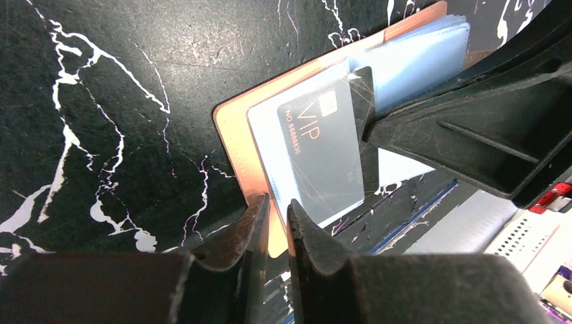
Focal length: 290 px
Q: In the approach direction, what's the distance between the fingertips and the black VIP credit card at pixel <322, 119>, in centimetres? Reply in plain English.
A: Depth-wise, along the approach, the black VIP credit card at pixel <322, 119> lies in front of the fingers by 3 centimetres.
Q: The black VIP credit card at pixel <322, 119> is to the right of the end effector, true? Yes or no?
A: yes
